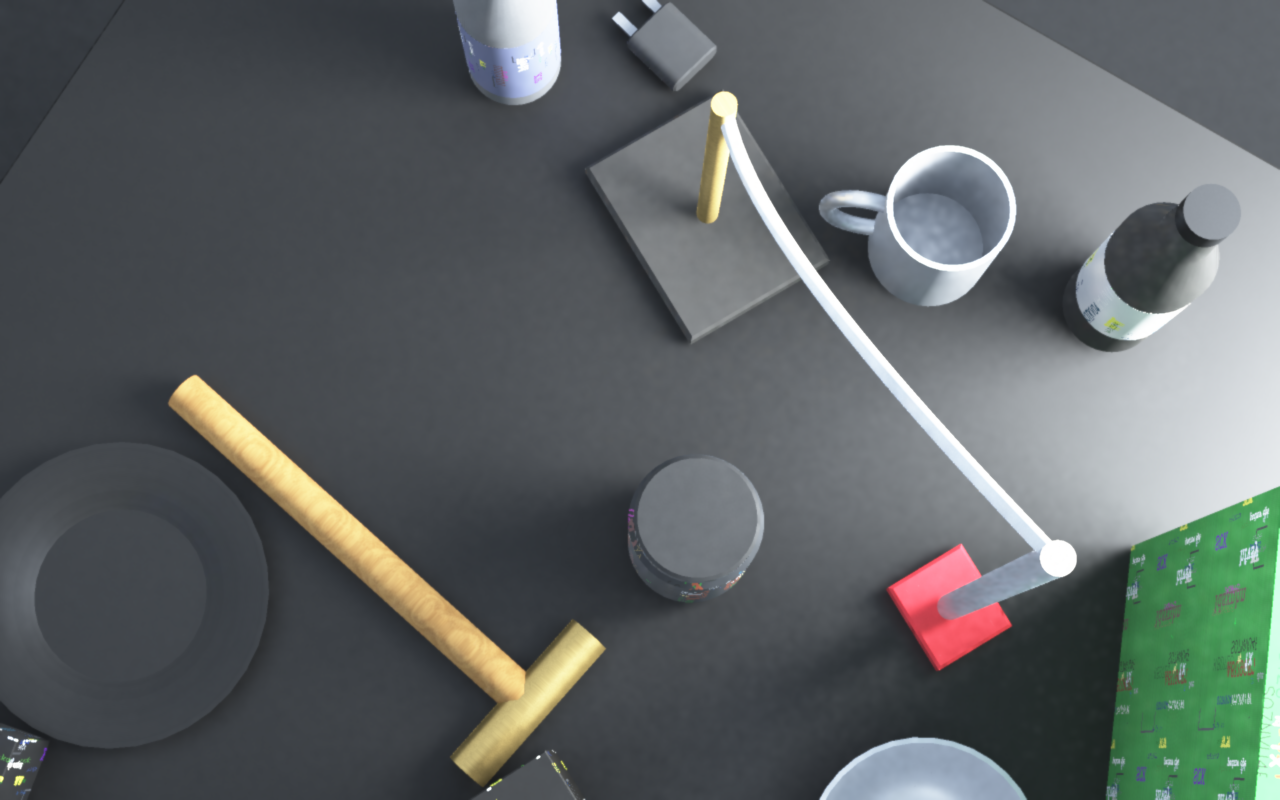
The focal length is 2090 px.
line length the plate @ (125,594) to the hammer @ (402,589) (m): 0.17
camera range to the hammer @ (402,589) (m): 1.26
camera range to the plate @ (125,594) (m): 1.28
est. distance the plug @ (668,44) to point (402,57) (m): 0.17
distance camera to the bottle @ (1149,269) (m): 1.15
